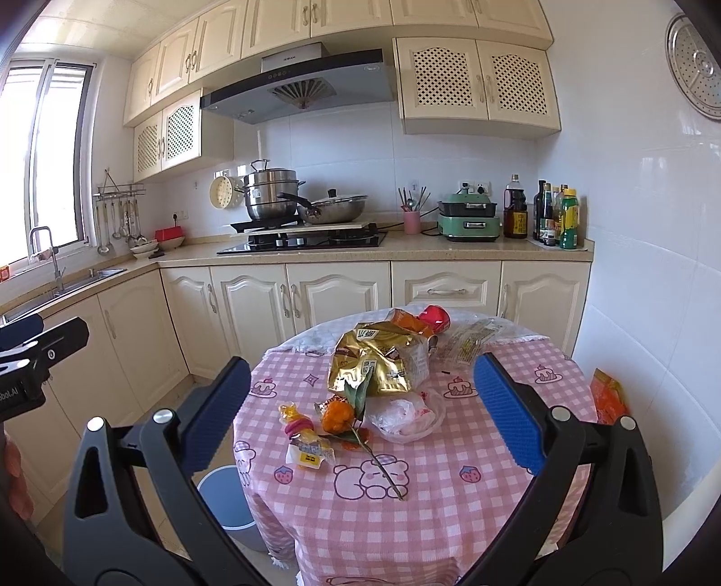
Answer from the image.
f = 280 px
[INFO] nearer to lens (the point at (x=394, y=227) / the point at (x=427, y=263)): The point at (x=427, y=263).
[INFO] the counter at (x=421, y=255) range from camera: 0.93 m.
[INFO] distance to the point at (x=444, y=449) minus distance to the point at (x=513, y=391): 0.18 m.
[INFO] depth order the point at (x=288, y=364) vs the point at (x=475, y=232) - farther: The point at (x=475, y=232).
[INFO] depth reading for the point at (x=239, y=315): 1.16 m.
